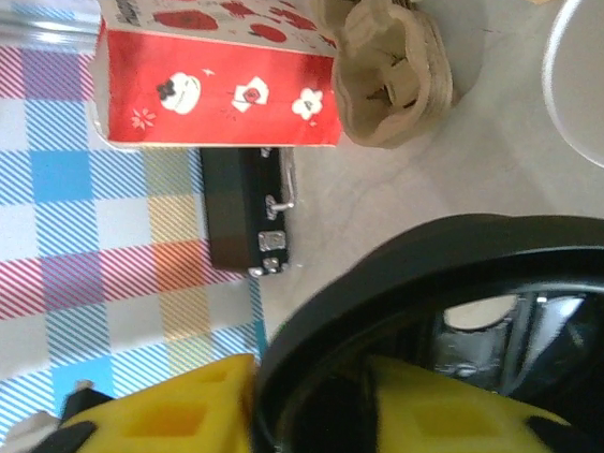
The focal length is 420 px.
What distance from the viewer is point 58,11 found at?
67.3cm

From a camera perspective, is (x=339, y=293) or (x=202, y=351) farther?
(x=202, y=351)

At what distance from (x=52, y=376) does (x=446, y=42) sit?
70.7cm

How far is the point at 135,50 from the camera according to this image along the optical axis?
1.158ft

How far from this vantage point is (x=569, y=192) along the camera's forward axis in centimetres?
30.0

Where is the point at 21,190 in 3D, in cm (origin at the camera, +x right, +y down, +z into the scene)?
(-44.3, -5.7, 66.0)

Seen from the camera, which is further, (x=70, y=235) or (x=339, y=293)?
(x=70, y=235)

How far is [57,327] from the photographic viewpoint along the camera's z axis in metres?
0.662

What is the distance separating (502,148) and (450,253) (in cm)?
31.0

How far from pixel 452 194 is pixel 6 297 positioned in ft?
2.126

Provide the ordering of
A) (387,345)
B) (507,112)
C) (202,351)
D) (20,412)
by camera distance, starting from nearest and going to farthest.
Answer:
(387,345) < (507,112) < (20,412) < (202,351)

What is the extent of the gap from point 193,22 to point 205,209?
46.1cm

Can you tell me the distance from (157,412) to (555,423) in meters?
0.063

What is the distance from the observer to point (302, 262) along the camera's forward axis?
24.73 inches

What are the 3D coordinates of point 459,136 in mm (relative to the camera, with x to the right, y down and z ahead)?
(141, -80, 373)

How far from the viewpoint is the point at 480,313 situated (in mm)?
102

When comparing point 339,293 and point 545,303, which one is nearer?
point 339,293

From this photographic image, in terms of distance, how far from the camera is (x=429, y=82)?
0.314 metres

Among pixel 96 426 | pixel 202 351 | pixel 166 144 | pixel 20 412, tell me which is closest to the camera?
pixel 96 426

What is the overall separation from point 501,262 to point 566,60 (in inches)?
5.43

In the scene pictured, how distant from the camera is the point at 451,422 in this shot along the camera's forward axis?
6.9cm

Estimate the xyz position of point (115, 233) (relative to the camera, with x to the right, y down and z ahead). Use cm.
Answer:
(-32.2, 1.2, 72.5)

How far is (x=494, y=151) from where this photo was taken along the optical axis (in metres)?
0.347
